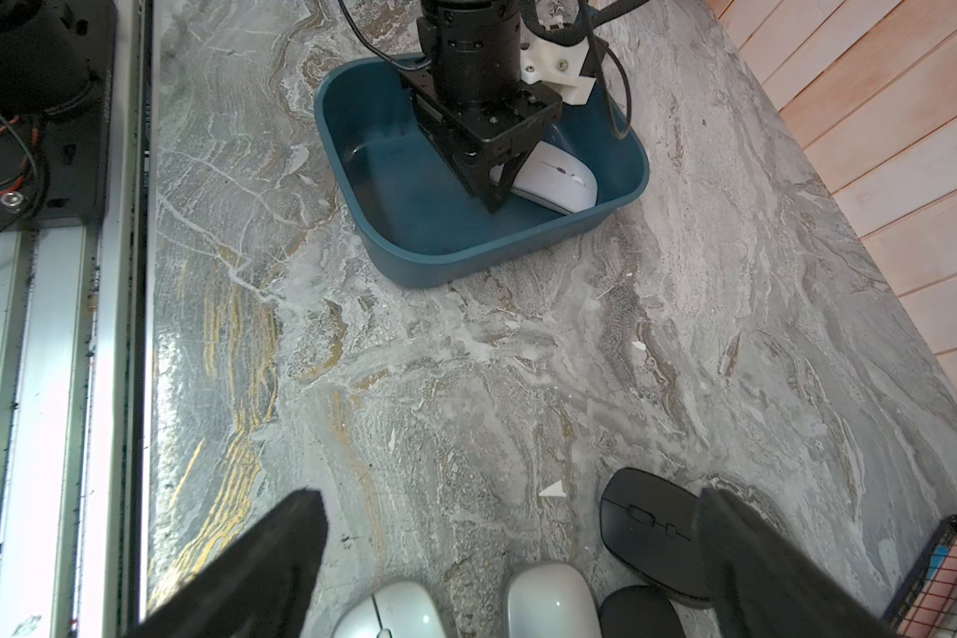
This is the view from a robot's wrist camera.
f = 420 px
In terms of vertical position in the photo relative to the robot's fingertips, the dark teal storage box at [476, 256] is further up.
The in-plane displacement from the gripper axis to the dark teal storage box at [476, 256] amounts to 2.7 cm left and 2.2 cm down.
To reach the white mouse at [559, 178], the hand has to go right.
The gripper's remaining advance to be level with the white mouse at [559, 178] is 30.0 cm.
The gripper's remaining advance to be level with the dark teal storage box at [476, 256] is 17.8 cm.
